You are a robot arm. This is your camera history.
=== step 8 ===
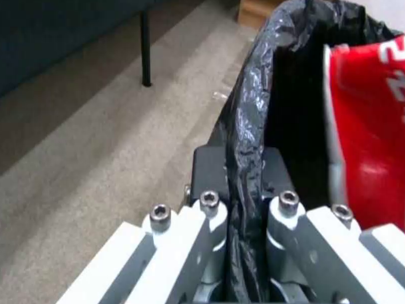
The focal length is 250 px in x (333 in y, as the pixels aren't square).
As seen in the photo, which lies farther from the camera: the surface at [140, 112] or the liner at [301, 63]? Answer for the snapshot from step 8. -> surface at [140, 112]
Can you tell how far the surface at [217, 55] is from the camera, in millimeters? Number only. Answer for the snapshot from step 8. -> 941
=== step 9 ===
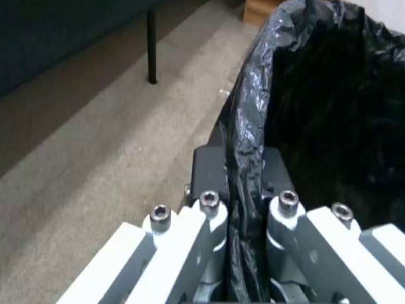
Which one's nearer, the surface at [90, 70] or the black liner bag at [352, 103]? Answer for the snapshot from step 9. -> black liner bag at [352, 103]
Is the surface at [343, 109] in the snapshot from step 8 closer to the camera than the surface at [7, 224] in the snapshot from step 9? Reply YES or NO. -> YES.
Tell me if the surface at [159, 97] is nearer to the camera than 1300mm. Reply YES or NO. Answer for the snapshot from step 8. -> YES.
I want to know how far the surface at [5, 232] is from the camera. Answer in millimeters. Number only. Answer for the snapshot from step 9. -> 428
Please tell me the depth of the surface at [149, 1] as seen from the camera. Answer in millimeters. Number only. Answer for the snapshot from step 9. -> 585
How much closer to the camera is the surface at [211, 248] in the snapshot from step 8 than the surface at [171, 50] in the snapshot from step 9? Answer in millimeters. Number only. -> 818
